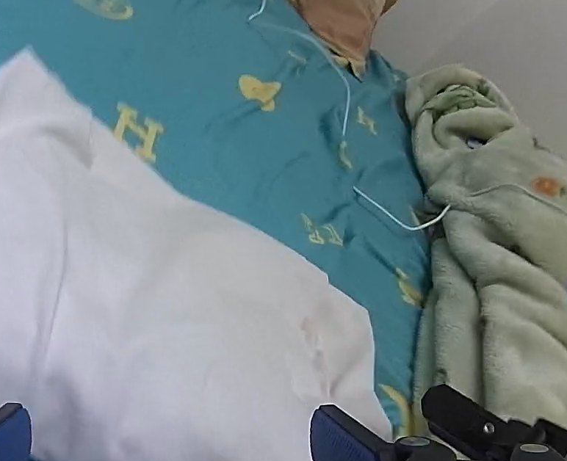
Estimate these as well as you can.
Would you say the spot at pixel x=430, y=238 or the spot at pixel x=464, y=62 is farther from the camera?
The spot at pixel x=464, y=62
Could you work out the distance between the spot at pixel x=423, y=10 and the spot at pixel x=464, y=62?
17.8 cm
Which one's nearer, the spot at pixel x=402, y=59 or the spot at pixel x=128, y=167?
The spot at pixel x=128, y=167
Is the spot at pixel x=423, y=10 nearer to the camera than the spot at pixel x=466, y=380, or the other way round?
The spot at pixel x=466, y=380
